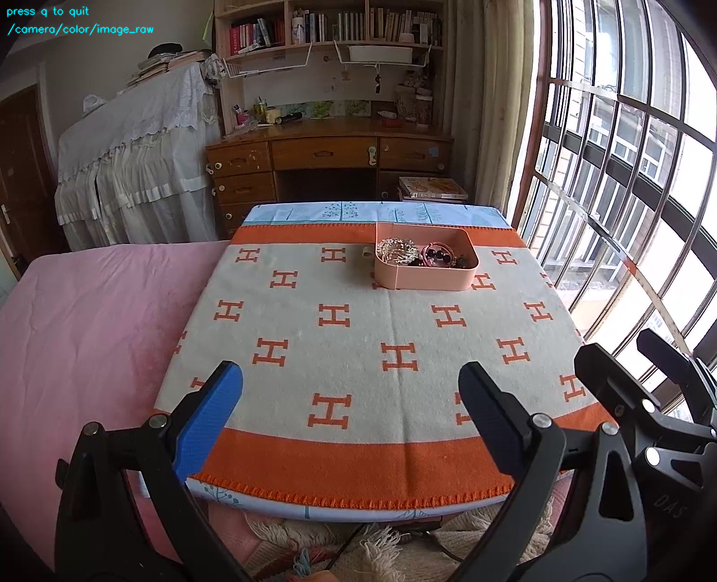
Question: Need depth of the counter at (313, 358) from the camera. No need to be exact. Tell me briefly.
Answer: The counter at (313, 358) is at a depth of 14 inches.

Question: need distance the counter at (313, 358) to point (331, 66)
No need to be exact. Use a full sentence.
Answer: In the real scene, the counter at (313, 358) and point (331, 66) are separated by 66 inches, point to point.

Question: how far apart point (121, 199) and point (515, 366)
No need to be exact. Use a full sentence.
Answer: The direct distance between point (121, 199) and point (515, 366) works out to 71 inches.

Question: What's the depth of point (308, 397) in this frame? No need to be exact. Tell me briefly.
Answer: Along the camera's viewing axis, point (308, 397) is 12 inches out.

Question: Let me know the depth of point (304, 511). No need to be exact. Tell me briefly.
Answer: Point (304, 511) is at a depth of 8 inches.

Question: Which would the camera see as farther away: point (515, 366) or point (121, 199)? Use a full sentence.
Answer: Between point (515, 366) and point (121, 199), the object deeper in the scene is point (121, 199).

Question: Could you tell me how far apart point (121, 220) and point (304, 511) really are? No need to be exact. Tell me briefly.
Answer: From point (121, 220) to point (304, 511) it is 69 inches.

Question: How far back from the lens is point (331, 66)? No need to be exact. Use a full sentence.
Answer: As far as I can tell, point (331, 66) is 51 inches from the camera.

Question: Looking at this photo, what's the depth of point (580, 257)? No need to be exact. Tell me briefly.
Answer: The distance from the camera to point (580, 257) is 52 inches.

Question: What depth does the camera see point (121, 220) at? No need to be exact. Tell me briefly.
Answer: The depth of point (121, 220) is 47 inches.

